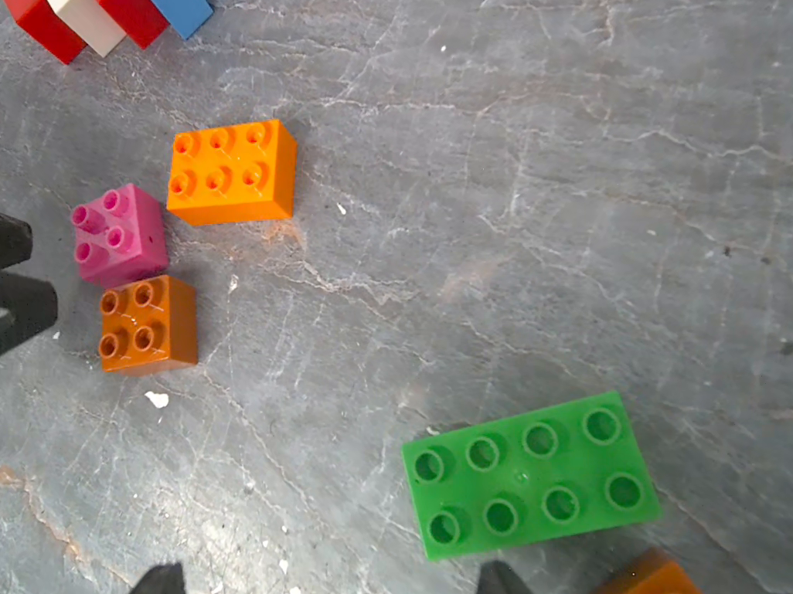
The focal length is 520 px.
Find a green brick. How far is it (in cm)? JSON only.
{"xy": [535, 476], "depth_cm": 14.6}
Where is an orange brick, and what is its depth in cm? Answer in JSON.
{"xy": [148, 328], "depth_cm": 19.5}
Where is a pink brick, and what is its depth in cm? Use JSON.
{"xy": [117, 225], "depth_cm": 21.1}
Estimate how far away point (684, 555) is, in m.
0.147
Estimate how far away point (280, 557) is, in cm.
18.3
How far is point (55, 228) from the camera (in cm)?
25.5
